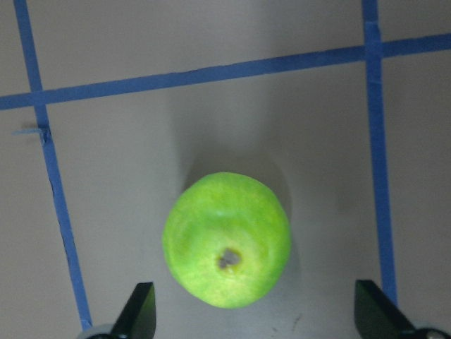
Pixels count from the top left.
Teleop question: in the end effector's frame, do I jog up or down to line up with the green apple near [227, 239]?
up
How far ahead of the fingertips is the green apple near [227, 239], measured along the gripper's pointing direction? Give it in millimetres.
10 mm
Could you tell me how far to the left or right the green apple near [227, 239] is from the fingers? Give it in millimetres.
12 mm left
